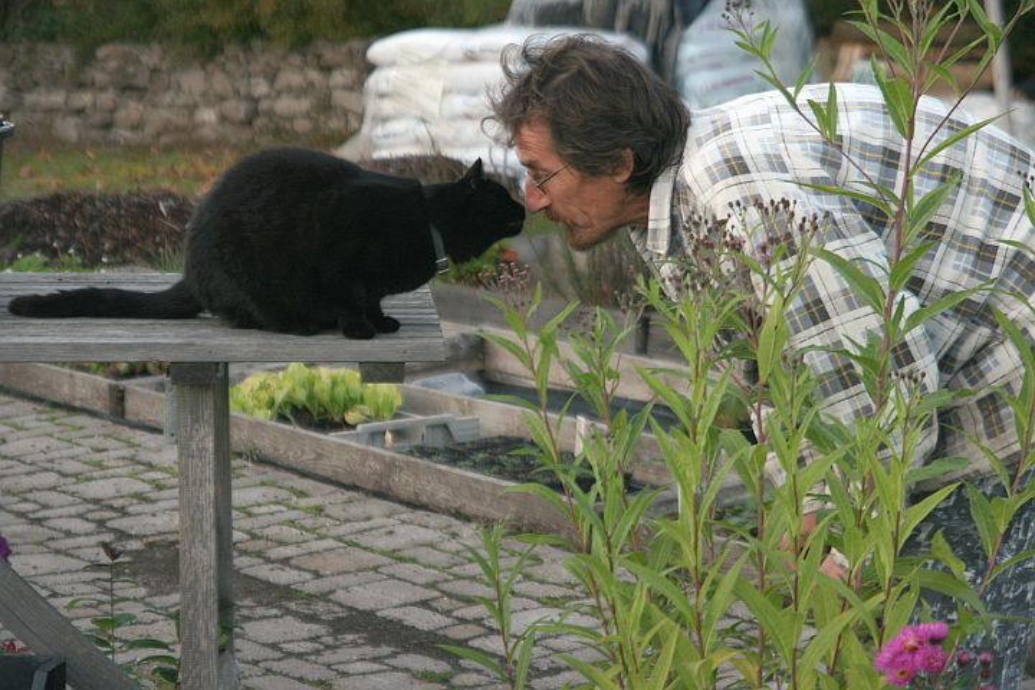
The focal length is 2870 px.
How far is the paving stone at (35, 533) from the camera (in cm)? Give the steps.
Endpoints: (0, 532), (62, 533)
Physical size ≈ 22.3 cm
Size in pixels = √((62 - 0)² + (533 - 532)²) = 62 px
Depth = focal length · physical size / size in pixels = 2870 · 22.3 / 62 = 1032.3 cm
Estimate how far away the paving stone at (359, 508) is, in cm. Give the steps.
Endpoints: (325, 513), (404, 507)
Physical size ≈ 29.5 cm
Size in pixels = √((404 - 325)² + (513 - 507)²) = 79 px
Depth = focal length · physical size / size in pixels = 2870 · 29.5 / 79 = 1071.7 cm
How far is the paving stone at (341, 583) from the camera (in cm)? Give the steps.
Endpoints: (303, 591), (386, 575)
Physical size ≈ 27.6 cm
Size in pixels = √((386 - 303)² + (591 - 575)²) = 85 px
Depth = focal length · physical size / size in pixels = 2870 · 27.6 / 85 = 931.9 cm
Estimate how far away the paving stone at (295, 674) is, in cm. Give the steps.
Endpoints: (265, 667), (334, 676)
Physical size ≈ 19.1 cm
Size in pixels = √((334 - 265)² + (676 - 667)²) = 70 px
Depth = focal length · physical size / size in pixels = 2870 · 19.1 / 70 = 783.1 cm
